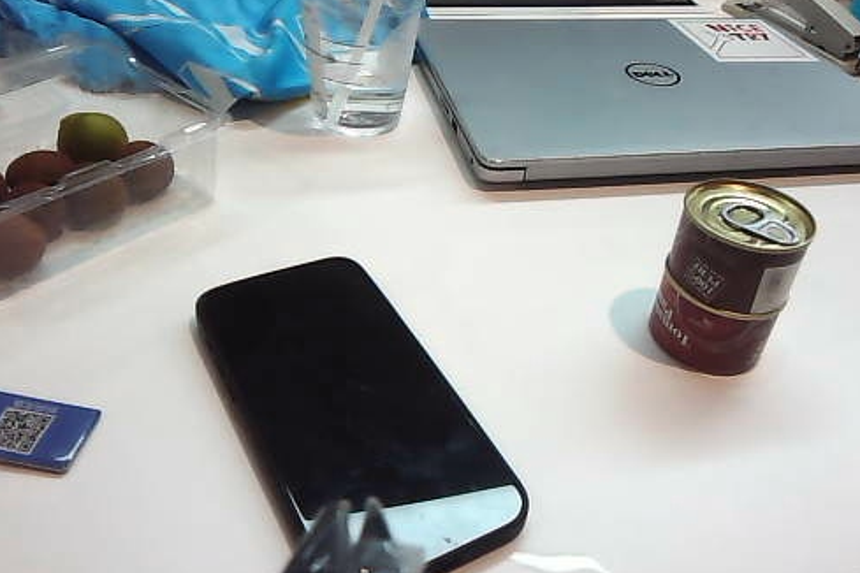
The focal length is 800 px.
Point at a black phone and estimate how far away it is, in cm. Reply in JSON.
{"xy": [354, 408], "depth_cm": 31.5}
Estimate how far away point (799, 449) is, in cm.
33.2
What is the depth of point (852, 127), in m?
0.541
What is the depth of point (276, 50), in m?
0.545
